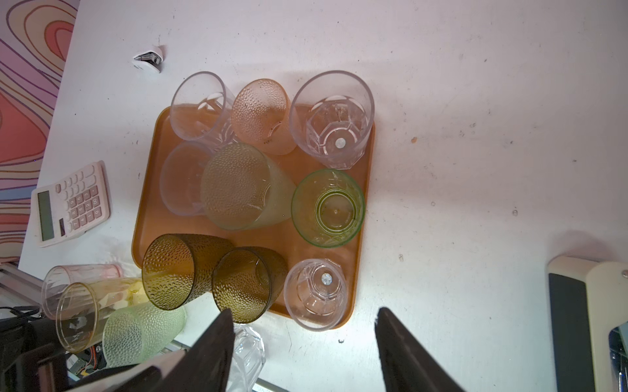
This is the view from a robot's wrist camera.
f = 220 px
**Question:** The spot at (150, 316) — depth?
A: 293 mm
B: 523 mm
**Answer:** A

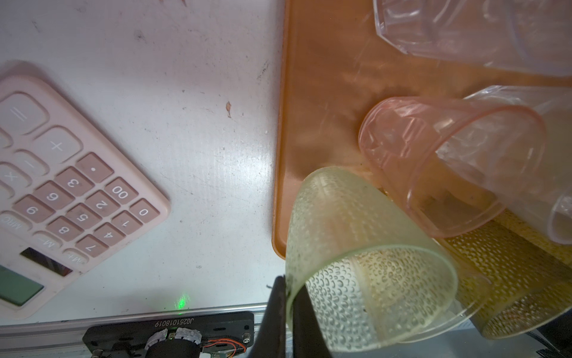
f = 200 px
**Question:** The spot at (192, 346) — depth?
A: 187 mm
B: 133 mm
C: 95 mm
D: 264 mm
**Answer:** D

